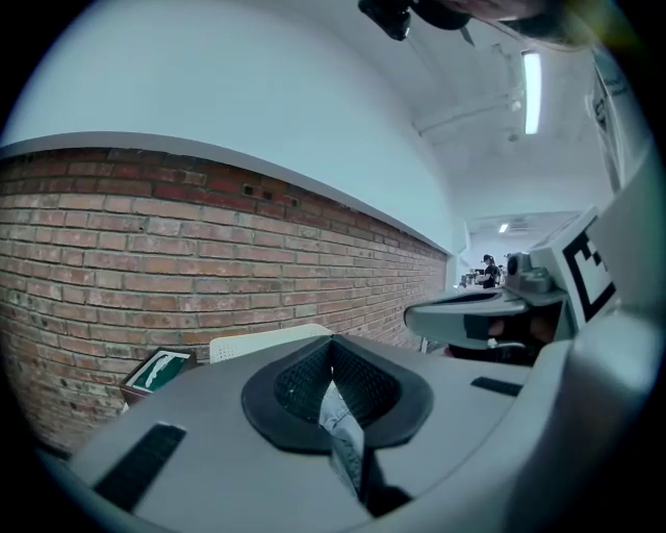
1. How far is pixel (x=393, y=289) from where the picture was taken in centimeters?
113.8
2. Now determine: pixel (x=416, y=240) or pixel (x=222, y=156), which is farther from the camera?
pixel (x=416, y=240)
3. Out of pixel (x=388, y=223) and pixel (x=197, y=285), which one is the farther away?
pixel (x=388, y=223)
